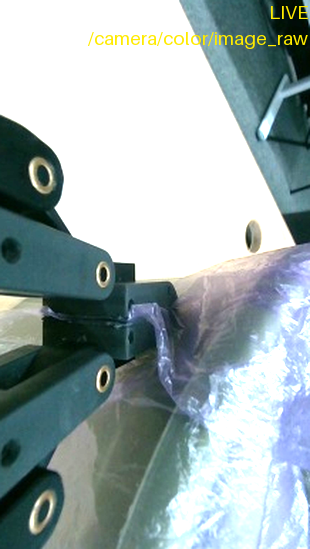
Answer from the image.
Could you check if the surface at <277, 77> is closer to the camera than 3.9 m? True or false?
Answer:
True.
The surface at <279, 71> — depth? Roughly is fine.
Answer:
Its depth is about 1.8 m.
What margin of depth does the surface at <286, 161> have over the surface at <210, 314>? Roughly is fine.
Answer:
Looks like 1.8 m.
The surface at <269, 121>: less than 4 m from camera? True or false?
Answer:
True.
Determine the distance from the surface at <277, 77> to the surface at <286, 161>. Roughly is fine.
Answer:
Roughly 0.5 m in a straight line.
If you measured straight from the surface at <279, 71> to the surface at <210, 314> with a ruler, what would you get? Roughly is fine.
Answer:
My estimate is 2.2 m.
